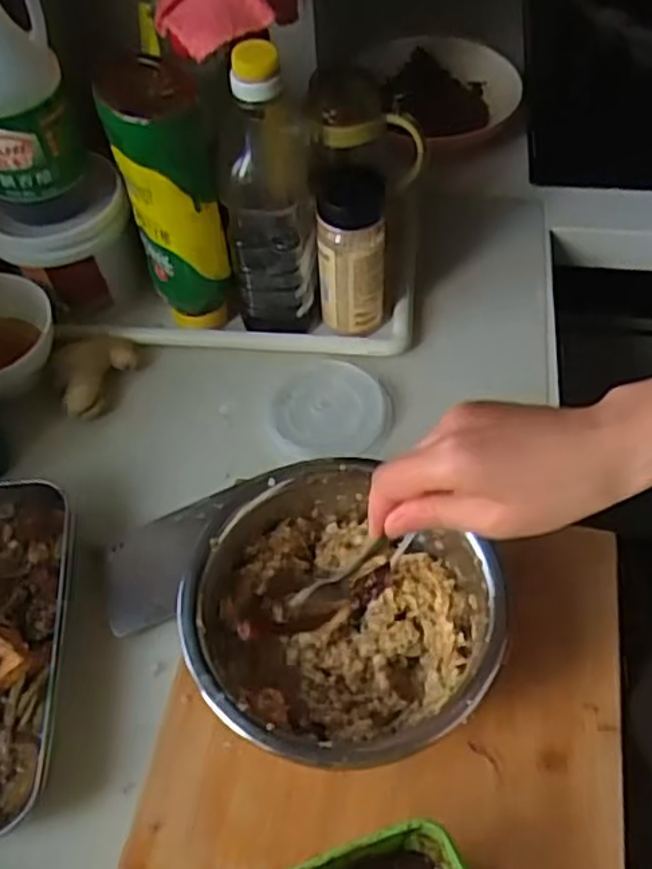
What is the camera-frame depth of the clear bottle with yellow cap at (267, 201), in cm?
67.6
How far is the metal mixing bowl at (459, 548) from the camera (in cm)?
52.1
